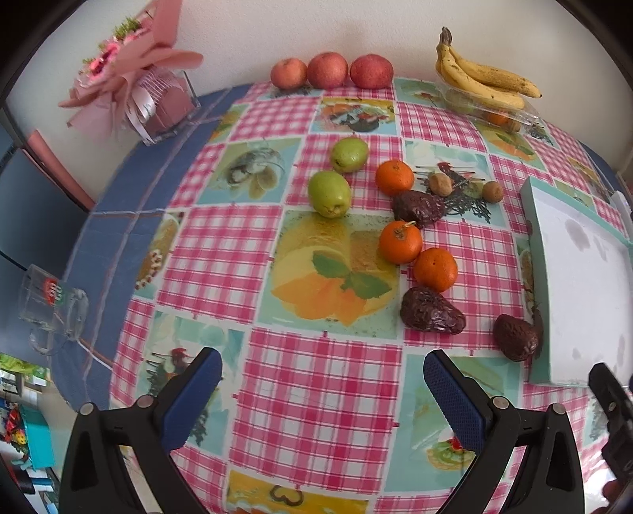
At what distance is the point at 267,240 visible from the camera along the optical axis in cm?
22.3

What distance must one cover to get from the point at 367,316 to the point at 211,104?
0.521 meters

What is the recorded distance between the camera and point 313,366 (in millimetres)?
175

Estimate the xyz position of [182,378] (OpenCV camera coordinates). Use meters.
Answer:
(-0.051, 0.037, 0.074)

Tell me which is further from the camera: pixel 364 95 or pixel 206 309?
pixel 364 95

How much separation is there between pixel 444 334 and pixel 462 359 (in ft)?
0.086

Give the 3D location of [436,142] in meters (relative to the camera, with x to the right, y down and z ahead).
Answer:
(0.147, -0.173, 0.247)

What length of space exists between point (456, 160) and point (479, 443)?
0.957ft

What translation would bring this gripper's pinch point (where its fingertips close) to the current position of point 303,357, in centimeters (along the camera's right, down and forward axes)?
(-1.3, 2.6, 4.8)

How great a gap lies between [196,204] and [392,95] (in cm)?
35.7

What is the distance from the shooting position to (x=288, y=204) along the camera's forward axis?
23.7 cm

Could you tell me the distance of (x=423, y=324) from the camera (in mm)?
154

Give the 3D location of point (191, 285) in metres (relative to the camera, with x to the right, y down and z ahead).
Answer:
(-0.127, 0.007, 0.215)

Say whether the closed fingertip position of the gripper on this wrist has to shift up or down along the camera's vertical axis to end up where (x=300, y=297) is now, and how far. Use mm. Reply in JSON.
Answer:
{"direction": "up", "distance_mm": 19}

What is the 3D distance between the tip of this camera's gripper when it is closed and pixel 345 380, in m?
0.058

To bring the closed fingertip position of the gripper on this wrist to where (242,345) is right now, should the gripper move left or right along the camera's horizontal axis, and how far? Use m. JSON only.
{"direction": "left", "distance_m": 0.064}

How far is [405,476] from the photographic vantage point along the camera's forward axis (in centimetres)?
13.0

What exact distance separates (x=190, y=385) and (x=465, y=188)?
29.2 centimetres

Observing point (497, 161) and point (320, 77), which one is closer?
point (497, 161)

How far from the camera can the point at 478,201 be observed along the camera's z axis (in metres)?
0.214

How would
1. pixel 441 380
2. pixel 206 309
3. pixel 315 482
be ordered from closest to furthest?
pixel 441 380 → pixel 315 482 → pixel 206 309

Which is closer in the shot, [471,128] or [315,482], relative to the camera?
[315,482]

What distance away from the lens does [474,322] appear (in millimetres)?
171

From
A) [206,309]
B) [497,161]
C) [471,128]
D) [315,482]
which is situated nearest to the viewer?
[315,482]

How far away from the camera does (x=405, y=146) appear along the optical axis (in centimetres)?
25.0

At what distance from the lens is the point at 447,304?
0.158 meters

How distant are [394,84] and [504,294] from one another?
0.411 m
